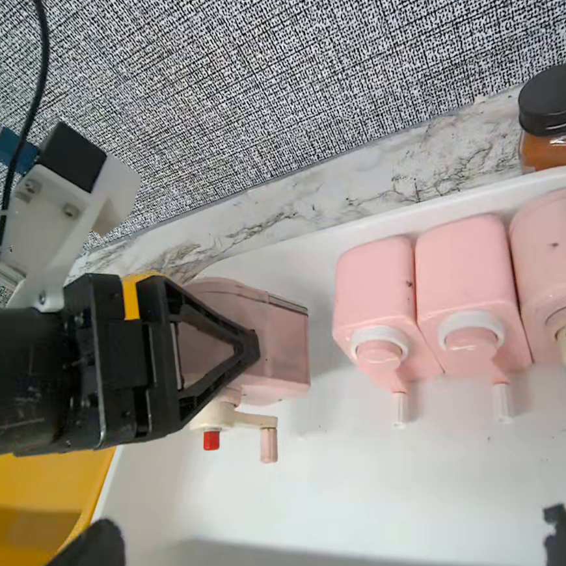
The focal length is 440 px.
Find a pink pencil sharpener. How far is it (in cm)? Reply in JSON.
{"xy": [468, 300], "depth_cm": 23.8}
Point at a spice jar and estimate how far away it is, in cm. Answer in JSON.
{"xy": [559, 100], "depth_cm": 24.7}
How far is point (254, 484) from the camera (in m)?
0.336
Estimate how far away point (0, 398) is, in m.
0.157
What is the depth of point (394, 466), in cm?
29.2
